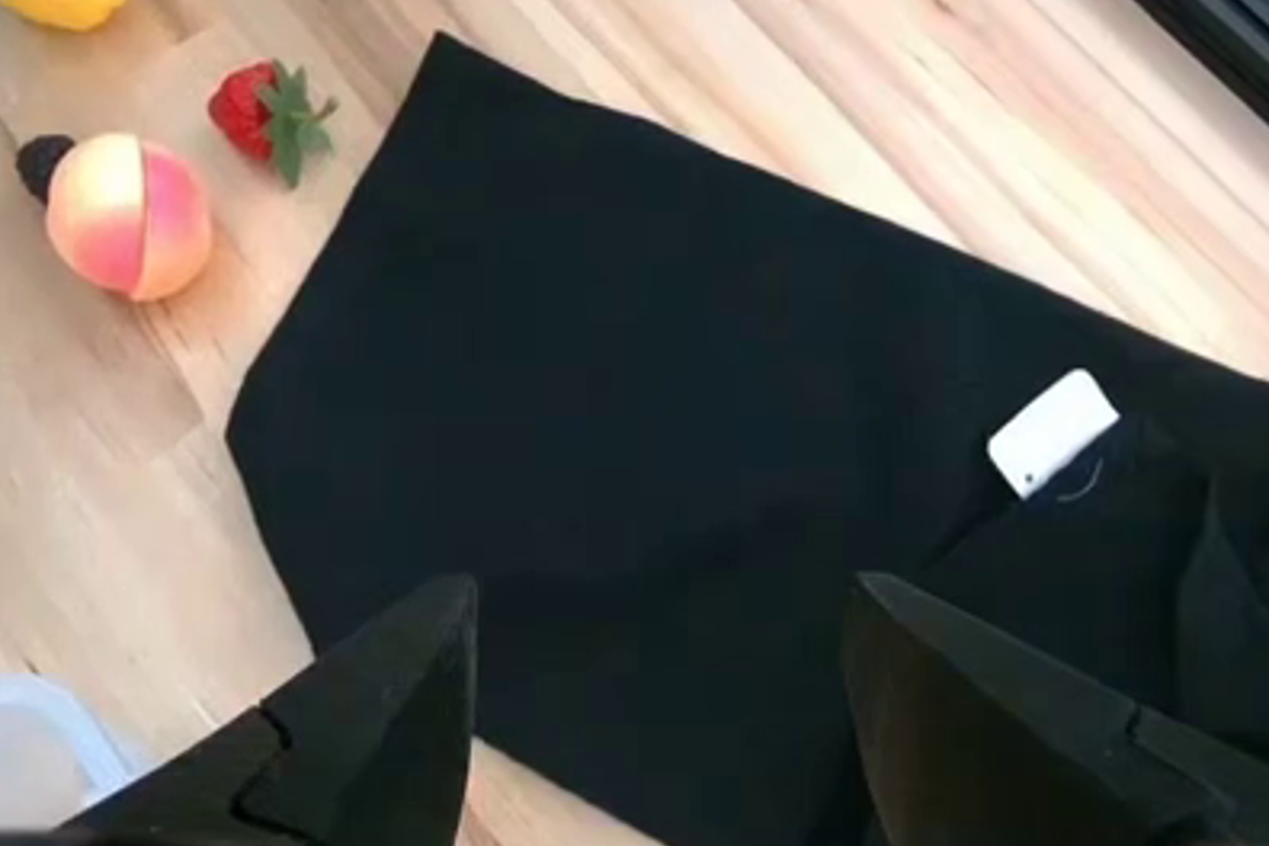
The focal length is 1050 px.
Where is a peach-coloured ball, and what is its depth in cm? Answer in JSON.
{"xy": [126, 203], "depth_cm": 32.9}
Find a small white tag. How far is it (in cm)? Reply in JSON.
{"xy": [1068, 414], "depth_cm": 35.4}
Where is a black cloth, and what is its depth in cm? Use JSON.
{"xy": [632, 382], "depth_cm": 35.7}
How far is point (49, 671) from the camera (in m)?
0.327
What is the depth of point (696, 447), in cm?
35.1
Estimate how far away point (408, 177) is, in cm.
38.0
